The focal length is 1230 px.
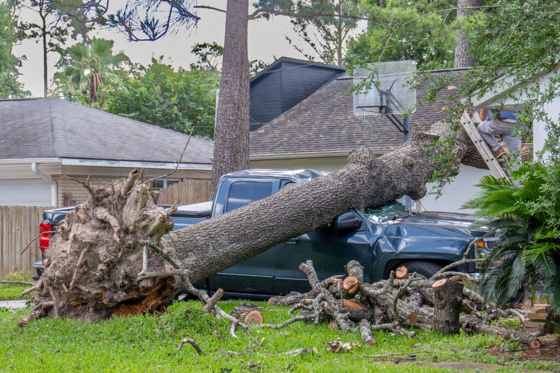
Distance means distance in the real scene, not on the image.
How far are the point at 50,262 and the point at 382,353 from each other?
478cm

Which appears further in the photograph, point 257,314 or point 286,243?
point 286,243

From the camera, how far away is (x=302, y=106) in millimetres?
39000

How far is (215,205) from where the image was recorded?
18.5 meters

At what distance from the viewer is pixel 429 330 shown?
44.6 ft

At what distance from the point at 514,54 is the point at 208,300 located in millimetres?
4552

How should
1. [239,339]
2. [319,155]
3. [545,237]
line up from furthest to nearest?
[319,155] → [239,339] → [545,237]

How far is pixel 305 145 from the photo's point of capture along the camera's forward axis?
3266 centimetres

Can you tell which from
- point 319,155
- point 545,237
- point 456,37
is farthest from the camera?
point 319,155

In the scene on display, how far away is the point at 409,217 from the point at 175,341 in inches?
269

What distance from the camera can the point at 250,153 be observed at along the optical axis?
33.7 metres

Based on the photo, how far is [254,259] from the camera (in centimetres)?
1787

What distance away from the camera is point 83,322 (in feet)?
46.0

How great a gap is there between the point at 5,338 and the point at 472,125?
1107cm

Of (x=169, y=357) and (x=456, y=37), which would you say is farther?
(x=456, y=37)

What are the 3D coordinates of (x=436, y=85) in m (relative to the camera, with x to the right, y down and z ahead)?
(1.73, -1.12, 13.59)

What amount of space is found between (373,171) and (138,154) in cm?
1589

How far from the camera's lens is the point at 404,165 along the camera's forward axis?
2039cm

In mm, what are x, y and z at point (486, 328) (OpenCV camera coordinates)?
(2207, 1520, 13133)

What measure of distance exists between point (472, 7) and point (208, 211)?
678 centimetres

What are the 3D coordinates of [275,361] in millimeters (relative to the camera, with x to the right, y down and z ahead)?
(-37, 1572, 11031)

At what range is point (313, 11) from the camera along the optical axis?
31.4 meters

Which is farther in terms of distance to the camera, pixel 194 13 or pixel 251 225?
pixel 194 13
